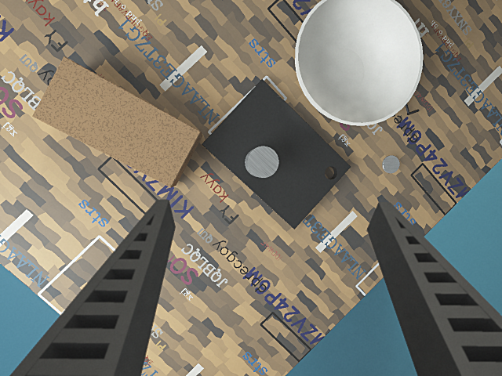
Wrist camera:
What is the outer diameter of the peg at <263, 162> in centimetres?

Approx. 3.3 cm

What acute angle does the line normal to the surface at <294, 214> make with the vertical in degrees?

Approx. 0 deg

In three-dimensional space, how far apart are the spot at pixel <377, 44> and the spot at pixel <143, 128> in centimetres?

Approx. 27.4 cm

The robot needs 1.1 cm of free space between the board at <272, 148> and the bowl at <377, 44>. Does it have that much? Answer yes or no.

Yes

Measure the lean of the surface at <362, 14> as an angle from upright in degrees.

Approx. 33 deg

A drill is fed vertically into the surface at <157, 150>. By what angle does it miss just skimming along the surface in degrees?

Approx. 90 deg

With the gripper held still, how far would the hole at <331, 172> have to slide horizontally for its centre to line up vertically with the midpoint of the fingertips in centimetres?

Approx. 11.0 cm

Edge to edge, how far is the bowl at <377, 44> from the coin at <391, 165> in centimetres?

Approx. 6.0 cm

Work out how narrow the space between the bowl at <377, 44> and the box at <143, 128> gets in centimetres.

Approx. 11.0 cm

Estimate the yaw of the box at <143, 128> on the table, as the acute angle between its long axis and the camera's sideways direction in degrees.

Approx. 28 deg

